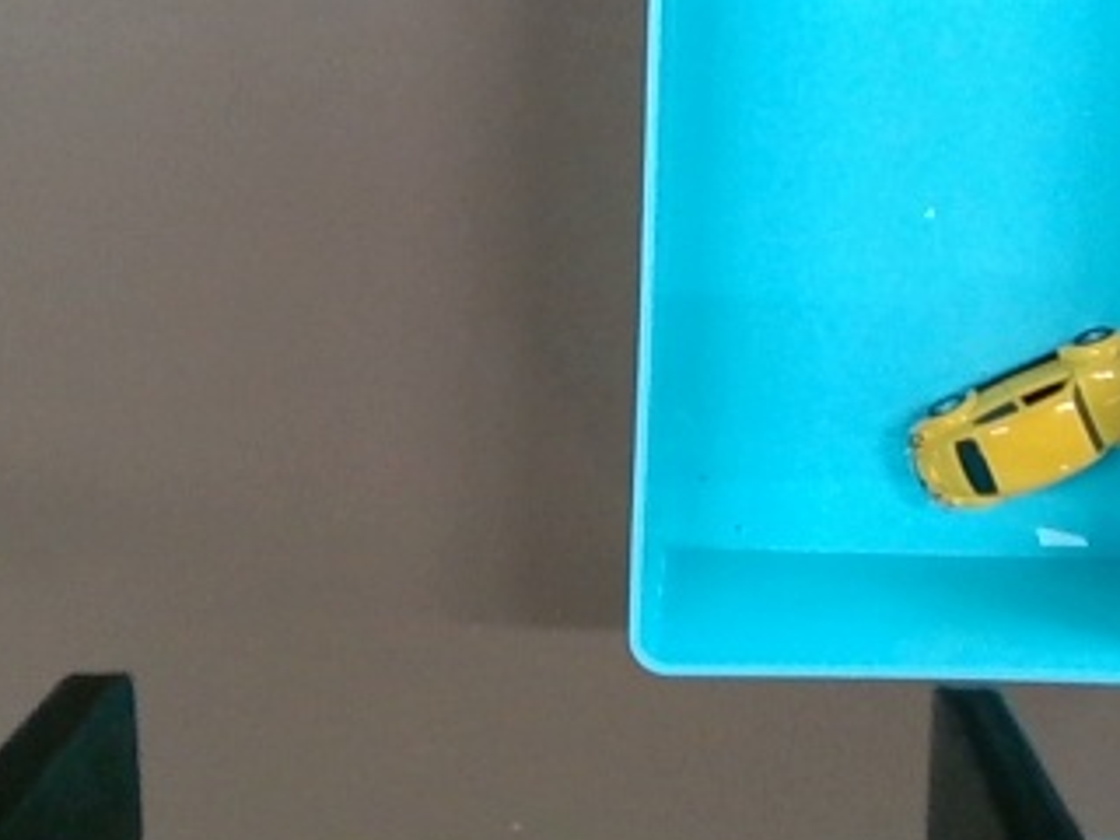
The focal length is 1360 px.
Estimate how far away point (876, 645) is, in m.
0.515
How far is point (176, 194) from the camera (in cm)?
57.7
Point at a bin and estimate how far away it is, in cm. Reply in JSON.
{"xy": [698, 257], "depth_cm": 58.3}
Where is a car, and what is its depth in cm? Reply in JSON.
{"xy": [1037, 421], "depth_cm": 54.7}
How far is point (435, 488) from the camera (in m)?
0.593
